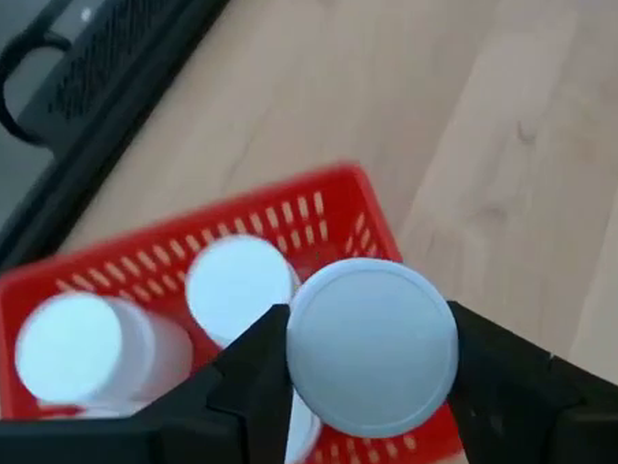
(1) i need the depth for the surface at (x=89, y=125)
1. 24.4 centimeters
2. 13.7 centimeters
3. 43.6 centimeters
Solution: 1.
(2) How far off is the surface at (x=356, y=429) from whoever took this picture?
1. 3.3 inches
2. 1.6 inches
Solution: 1.
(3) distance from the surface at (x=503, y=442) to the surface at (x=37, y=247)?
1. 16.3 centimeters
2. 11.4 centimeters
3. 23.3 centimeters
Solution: 3.
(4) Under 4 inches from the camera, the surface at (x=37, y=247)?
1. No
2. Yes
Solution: 1.
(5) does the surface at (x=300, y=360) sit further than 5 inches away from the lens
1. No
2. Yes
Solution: 1.
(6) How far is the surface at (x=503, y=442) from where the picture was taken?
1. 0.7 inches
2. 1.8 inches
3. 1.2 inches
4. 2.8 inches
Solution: 4.
